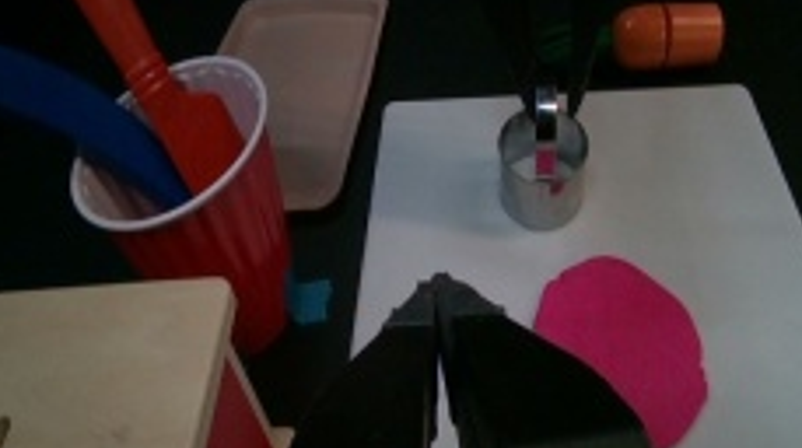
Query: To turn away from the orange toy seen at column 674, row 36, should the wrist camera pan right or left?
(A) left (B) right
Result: A
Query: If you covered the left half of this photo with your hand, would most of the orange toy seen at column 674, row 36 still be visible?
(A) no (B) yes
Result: B
